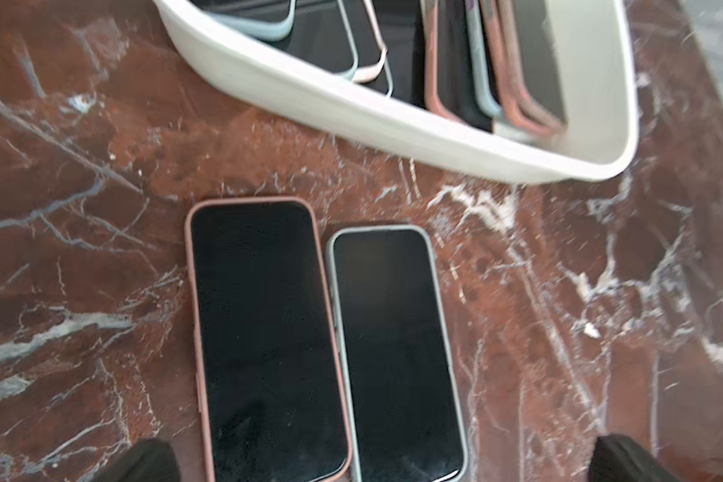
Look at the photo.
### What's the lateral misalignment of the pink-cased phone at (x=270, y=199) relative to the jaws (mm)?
left 67 mm

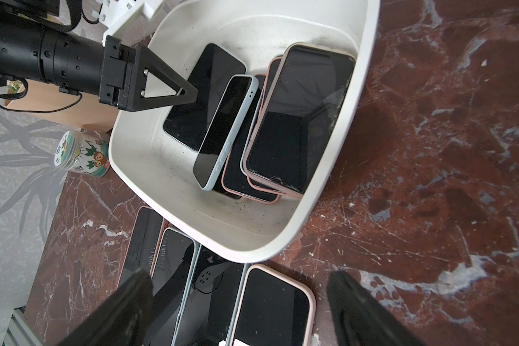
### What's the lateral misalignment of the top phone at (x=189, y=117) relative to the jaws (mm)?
left 81 mm

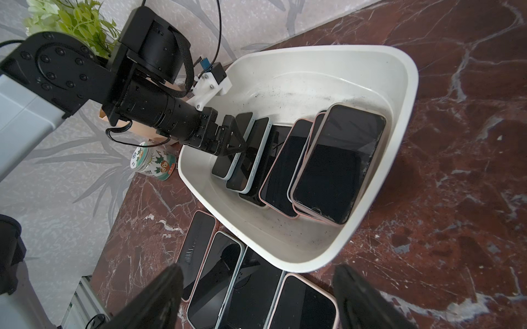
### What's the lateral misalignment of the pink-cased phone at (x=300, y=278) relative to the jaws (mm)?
right 58 mm

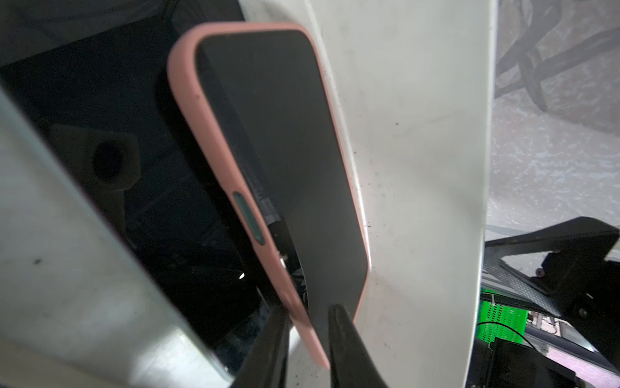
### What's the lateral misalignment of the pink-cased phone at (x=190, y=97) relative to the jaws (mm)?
left 32 mm

